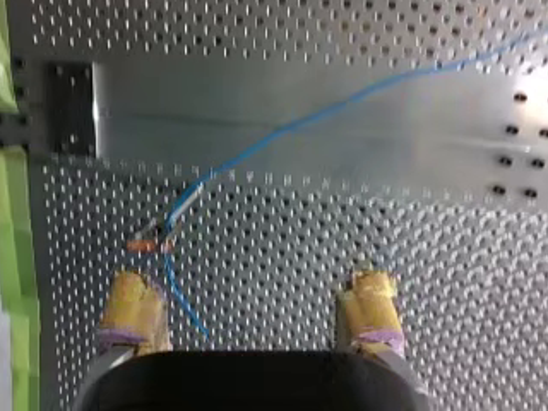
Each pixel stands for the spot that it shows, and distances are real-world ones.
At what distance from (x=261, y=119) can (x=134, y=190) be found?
6.41 inches

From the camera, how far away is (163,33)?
20.12 inches

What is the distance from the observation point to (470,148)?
1.684ft

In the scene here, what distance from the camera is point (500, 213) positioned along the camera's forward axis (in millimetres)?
529

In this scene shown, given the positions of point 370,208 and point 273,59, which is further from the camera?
point 370,208

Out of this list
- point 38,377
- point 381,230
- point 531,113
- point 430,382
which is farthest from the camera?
point 38,377

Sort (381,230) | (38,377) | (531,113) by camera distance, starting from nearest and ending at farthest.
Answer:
1. (531,113)
2. (381,230)
3. (38,377)

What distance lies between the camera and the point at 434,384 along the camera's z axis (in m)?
0.596

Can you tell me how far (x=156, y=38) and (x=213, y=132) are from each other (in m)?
0.107

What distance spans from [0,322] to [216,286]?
0.956 ft

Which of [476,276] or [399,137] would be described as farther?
[476,276]

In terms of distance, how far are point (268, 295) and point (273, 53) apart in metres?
0.262

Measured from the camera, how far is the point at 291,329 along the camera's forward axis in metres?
0.594

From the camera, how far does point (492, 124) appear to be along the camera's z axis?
1.656 ft

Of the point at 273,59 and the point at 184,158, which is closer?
the point at 273,59

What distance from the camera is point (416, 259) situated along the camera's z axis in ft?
1.813

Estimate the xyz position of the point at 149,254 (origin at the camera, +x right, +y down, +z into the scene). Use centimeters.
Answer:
(-14.3, 5.6, 58.4)

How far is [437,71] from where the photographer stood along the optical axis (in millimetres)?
496

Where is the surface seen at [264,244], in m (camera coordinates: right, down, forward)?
(-0.010, 0.042, 0.566)

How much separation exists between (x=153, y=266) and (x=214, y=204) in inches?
4.25

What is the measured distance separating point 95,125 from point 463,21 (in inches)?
14.74

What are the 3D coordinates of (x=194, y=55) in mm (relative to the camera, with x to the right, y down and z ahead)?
(-79, -149, 515)

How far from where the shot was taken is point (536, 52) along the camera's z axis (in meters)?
0.483
